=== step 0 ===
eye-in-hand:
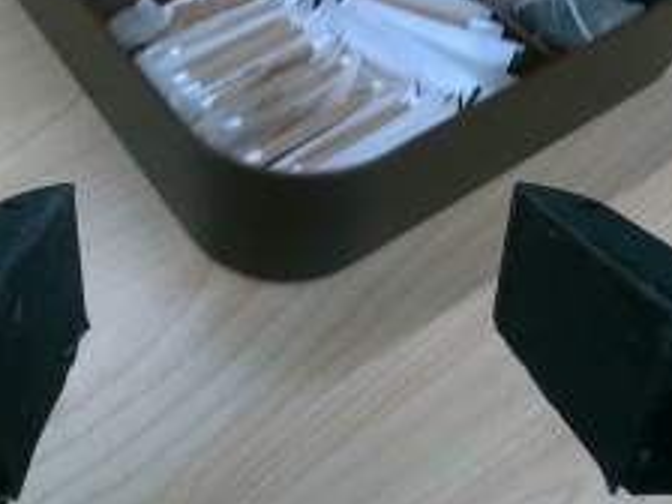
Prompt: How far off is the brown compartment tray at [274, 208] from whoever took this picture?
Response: Approx. 188 mm

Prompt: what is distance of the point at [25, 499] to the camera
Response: Approx. 178 mm

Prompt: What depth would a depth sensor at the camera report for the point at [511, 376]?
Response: Approx. 222 mm

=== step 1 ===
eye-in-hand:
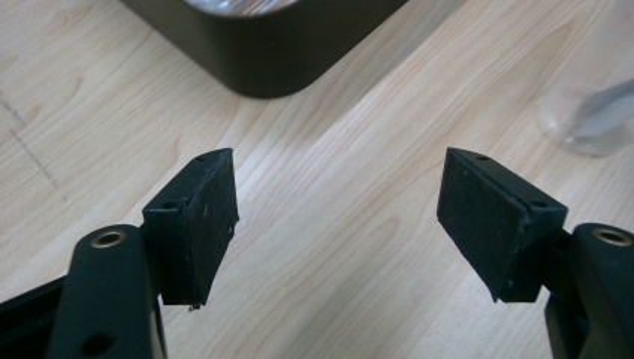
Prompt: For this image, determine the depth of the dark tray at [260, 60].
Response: Approx. 176 mm

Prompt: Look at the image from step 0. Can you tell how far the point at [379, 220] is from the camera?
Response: Approx. 218 mm

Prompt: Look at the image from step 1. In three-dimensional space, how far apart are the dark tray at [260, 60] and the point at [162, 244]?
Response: Approx. 131 mm

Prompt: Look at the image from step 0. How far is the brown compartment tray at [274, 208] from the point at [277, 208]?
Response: Approx. 1 mm

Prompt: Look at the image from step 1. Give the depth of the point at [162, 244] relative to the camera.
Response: Approx. 73 mm

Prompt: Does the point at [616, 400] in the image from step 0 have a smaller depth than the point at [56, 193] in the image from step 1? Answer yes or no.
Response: Yes

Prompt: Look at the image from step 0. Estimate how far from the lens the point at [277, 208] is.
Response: Approx. 188 mm

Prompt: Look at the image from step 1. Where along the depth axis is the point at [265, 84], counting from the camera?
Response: Approx. 195 mm

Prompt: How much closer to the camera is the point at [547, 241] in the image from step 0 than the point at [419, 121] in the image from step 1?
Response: 96 mm

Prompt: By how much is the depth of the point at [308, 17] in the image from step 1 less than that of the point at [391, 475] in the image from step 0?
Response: 33 mm

